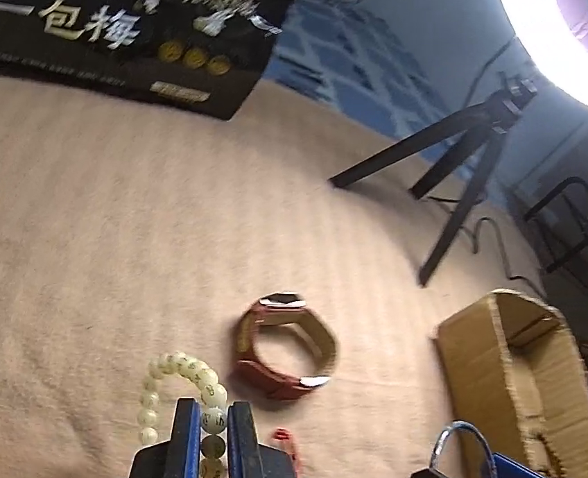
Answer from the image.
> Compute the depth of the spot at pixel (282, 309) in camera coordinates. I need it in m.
Depth: 0.237m.
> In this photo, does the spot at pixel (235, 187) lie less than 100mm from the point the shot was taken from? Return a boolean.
False
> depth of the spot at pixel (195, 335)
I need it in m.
Around 0.216m.
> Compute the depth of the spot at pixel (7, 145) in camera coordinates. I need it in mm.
Looks like 224mm.
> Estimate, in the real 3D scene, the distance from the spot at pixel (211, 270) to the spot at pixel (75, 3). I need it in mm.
Around 218mm, point to point.
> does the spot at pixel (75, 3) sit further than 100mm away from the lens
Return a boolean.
True
